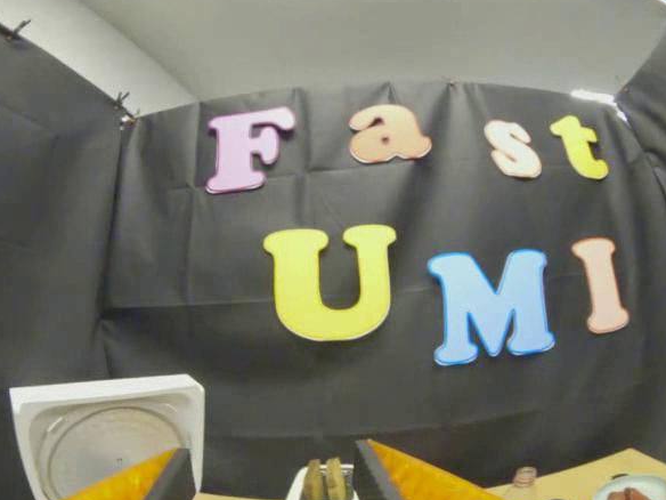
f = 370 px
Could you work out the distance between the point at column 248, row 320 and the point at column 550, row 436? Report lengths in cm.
Close to 95.9 cm.
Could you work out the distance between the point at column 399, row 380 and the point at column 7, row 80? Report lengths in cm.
Close to 149.0 cm.
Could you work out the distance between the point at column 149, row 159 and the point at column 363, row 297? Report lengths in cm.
Close to 96.3 cm.
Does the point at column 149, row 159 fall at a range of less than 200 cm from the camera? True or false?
true
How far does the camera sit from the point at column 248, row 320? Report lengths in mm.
It's about 950 mm away.
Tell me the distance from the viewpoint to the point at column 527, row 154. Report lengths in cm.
The point at column 527, row 154 sits about 103.3 cm away.
